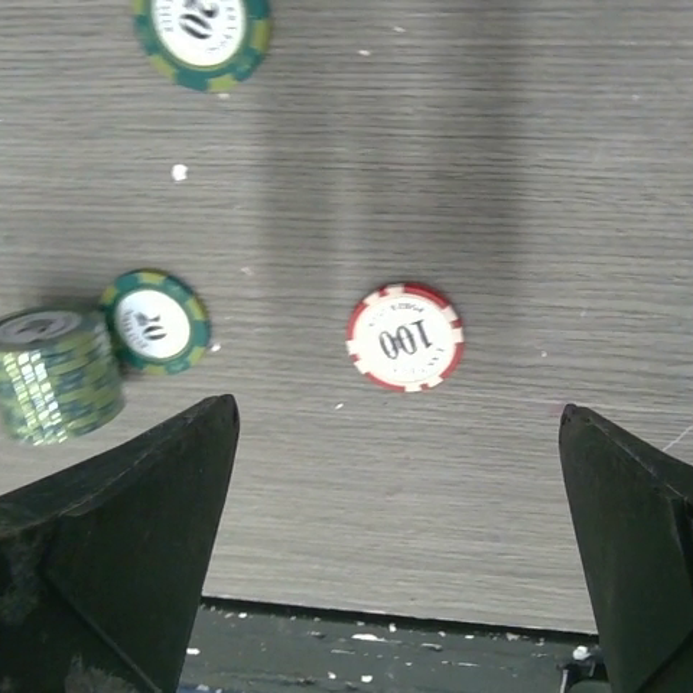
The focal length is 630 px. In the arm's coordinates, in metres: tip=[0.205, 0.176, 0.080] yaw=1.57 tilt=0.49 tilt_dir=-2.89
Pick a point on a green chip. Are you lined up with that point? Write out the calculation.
Green chip: pixel (205, 36)
Spot straight below the gripper: (423, 320)
Offset right in the image ≈ -0.064 m
Offset up in the image ≈ 0.086 m
Image right, in the arm's axes = (cos(yaw), sin(yaw)) = (cos(1.57), sin(1.57)) = (0.001, 1.000)
Image up, in the arm's axes = (-sin(yaw), cos(yaw)) = (-1.000, 0.001)
Move = offset right * image right + offset up * image up = -0.064 * (0.001, 1.000) + 0.086 * (-1.000, 0.001) = (-0.086, -0.064) m
Target = tip + move = (0.205, 0.176) + (-0.086, -0.064) = (0.119, 0.112) m
Length of the move = sqrt((-0.086)^2 + (-0.064)^2) = 0.107 m
Lined up (within 0.02 m)? 0.107 >= 0.02, so no
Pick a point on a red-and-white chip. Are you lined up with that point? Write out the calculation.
Red-and-white chip: pixel (404, 324)
Spot straight below the gripper: (423, 320)
Offset right in the image ≈ -0.006 m
Offset up in the image ≈ -0.002 m
Image right, in the arm's axes = (cos(yaw), sin(yaw)) = (cos(1.57), sin(1.57)) = (0.001, 1.000)
Image up, in the arm's axes = (-sin(yaw), cos(yaw)) = (-1.000, 0.001)
Move = offset right * image right + offset up * image up = -0.006 * (0.001, 1.000) + (-0.002) * (-1.000, 0.001) = (0.002, -0.006) m
Target = tip + move = (0.205, 0.176) + (0.002, -0.006) = (0.207, 0.170) m
Length of the move = sqrt(0.002^2 + (-0.006)^2) = 0.006 m
Lined up (within 0.02 m)? 0.006 < 0.02, so yes
